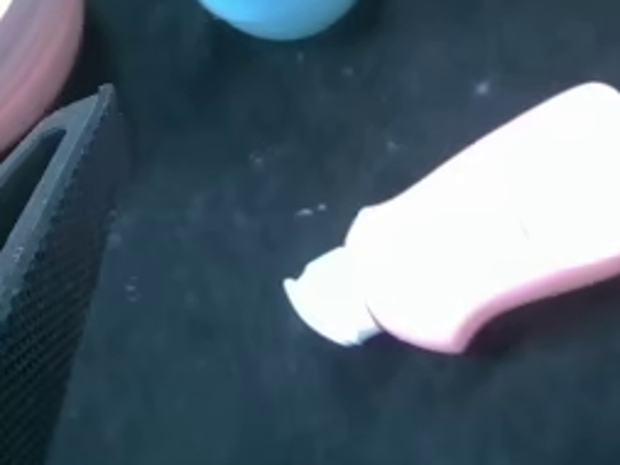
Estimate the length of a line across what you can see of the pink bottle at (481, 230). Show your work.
True size ≈ 4.6 cm
Edges: (447, 162), (518, 304)
Size in the image = √((518 − 447)² + (304 − 162)²) = 159 px
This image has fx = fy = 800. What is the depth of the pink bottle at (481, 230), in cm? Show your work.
Distance from the camera = focal length × true size / size in the image = 800 × 4.6 / 159 = 23.1 cm
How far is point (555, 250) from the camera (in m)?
0.22
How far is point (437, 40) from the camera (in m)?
0.29
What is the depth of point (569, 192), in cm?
22.2
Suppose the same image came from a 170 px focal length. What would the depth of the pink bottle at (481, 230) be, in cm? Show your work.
Distance from the camera = focal length × true size / size in the image = 170 × 4.6 / 159 = 4.9 cm
